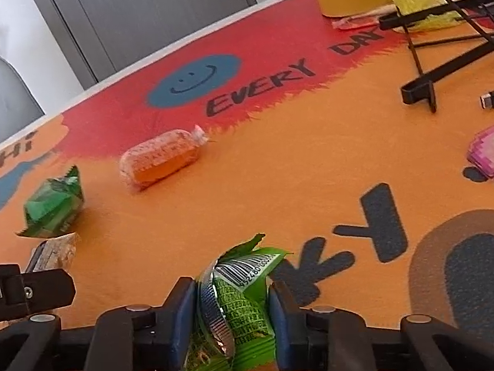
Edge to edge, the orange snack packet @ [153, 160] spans three centimetres.
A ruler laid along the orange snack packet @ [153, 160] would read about six centimetres.
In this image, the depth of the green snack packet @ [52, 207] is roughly twenty-seven centimetres.
